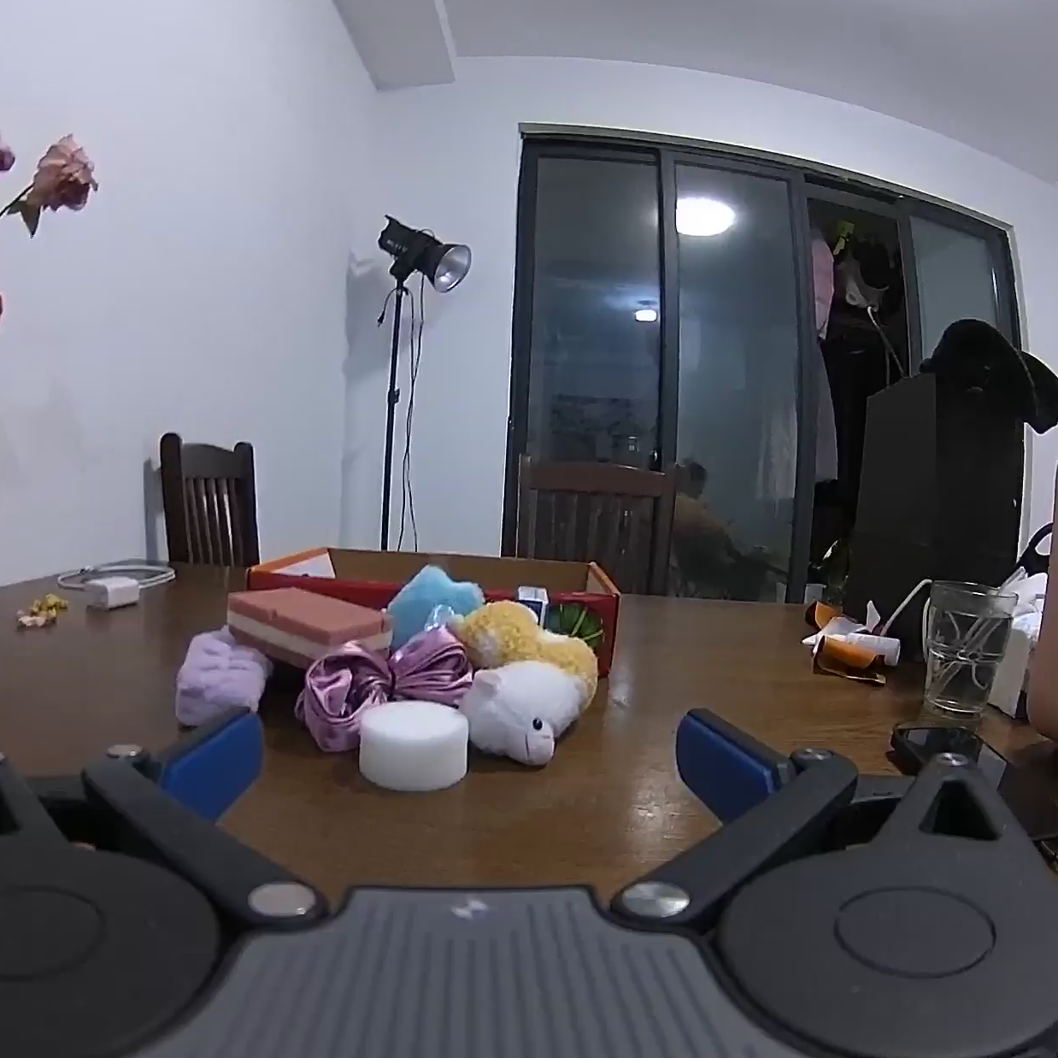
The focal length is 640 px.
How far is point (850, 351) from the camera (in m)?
2.253
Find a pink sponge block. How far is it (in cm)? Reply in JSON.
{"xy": [291, 624], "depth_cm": 40.3}
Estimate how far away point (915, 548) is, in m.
0.593
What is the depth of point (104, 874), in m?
0.054
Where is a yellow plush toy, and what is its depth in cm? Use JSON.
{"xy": [501, 635], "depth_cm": 42.3}
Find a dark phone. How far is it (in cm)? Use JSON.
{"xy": [913, 747], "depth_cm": 32.8}
